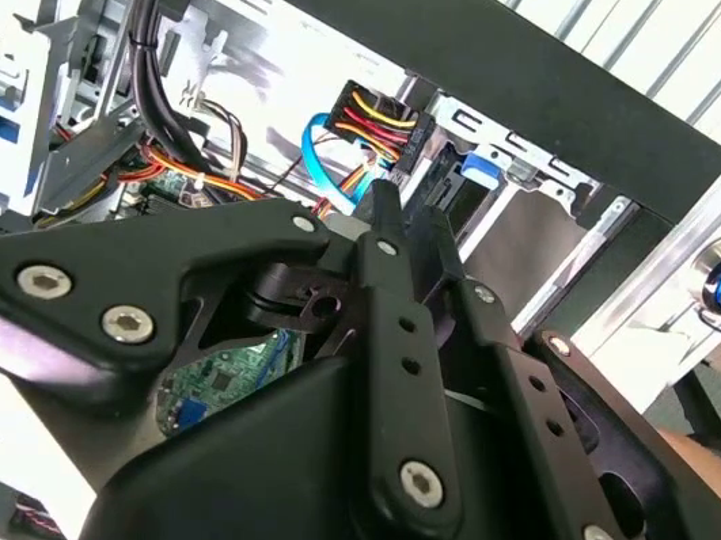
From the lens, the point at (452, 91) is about 20.1 cm away.
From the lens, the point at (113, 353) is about 6.6 cm away.
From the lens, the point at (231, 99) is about 37.3 cm away.
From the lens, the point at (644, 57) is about 35.8 cm away.
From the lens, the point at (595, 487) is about 7.8 cm away.
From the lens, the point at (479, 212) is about 24.9 cm away.
